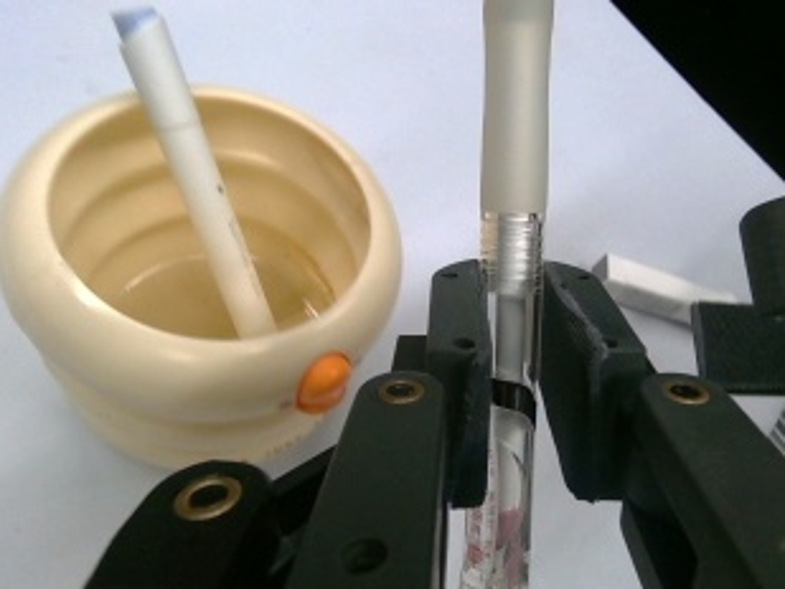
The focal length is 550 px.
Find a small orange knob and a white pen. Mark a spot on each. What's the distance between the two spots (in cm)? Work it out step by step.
Small orange knob: at (323, 379), depth ≈ 14.2 cm
White pen: at (148, 54), depth ≈ 13.7 cm
Offset across the image ≈ 9.2 cm
Depth offset = 14.2 - 13.7 = 0.5 cm
Distance = sqrt(offset across the image^2 + depth offset^2) = sqrt(9.2^2 + 0.5^2) = 9.2 cm
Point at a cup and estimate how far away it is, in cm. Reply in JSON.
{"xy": [194, 394], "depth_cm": 13.1}
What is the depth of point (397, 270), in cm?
16.6
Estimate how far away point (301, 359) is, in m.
0.138
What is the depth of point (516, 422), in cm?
9.3
